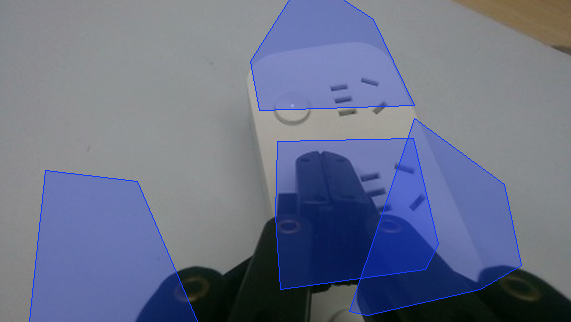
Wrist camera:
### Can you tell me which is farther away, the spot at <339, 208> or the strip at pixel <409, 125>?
the strip at pixel <409, 125>

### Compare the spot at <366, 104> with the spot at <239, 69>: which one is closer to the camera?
the spot at <366, 104>

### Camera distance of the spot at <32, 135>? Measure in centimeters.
about 15 cm

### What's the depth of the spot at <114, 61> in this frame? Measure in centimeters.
about 18 cm

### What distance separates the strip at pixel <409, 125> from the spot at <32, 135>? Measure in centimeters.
about 19 cm

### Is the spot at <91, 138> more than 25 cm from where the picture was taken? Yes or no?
no

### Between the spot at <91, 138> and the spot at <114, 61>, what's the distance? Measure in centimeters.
about 5 cm

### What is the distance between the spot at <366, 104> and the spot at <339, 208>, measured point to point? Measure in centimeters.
about 8 cm

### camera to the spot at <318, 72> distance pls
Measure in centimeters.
about 15 cm

